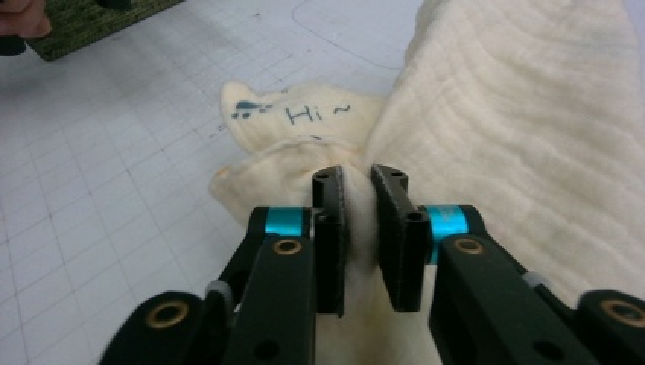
- In this picture, how far from the camera is point 423,151? Tell me briefly.
- From the lens, point 423,151 is about 17.2 cm away.
- In this picture, how far from the camera is point 463,171? Tell me briefly.
- From the lens, point 463,171 is about 17.1 cm away.
- In this picture, how far from the camera is point 457,47? Tell me briefly.
- From the lens, point 457,47 is about 18.3 cm away.
- In this picture, how far from the camera is point 78,177? Tell me briefly.
- From the lens, point 78,177 is about 21.0 cm away.
- In this picture, how far from the camera is point 531,63? Tell me briefly.
- From the lens, point 531,63 is about 19.2 cm away.
- In this picture, how far from the camera is point 552,114? Tell me briefly.
- From the lens, point 552,114 is about 17.9 cm away.
